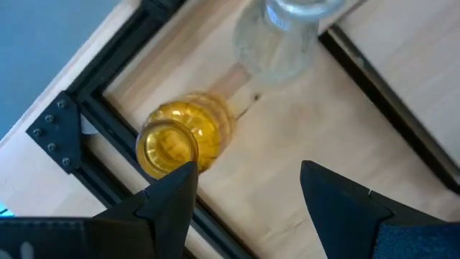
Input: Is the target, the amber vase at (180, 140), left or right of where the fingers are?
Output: left
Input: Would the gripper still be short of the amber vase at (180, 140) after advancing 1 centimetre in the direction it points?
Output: yes
